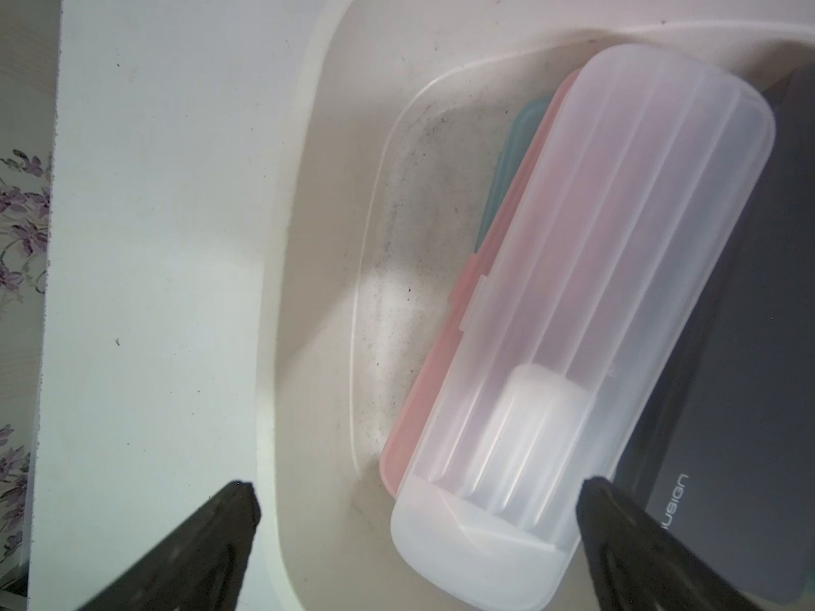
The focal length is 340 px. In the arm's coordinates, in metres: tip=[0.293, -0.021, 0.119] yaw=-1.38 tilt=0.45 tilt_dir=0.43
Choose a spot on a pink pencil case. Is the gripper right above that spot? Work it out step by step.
Pink pencil case: pixel (402, 442)
Spot straight below the gripper: (434, 424)
Gap right in the image: about -0.016 m
Gap up in the image: about -0.012 m
Image right, in the arm's axes = (cos(yaw), sin(yaw)) = (cos(-1.38), sin(-1.38)) = (0.190, -0.982)
Image up, in the arm's axes = (-sin(yaw), cos(yaw)) = (0.982, 0.190)
Move = gap right * image right + gap up * image up = -0.016 * (0.190, -0.982) + (-0.012) * (0.982, 0.190) = (-0.015, 0.013) m
New position = tip + move = (0.293, -0.021) + (-0.015, 0.013) = (0.278, -0.008) m
Length of the move = sqrt((-0.015)^2 + 0.013^2) = 0.01985 m
Lined up (within 0.02 m)? 0.01985 < 0.02, so yes
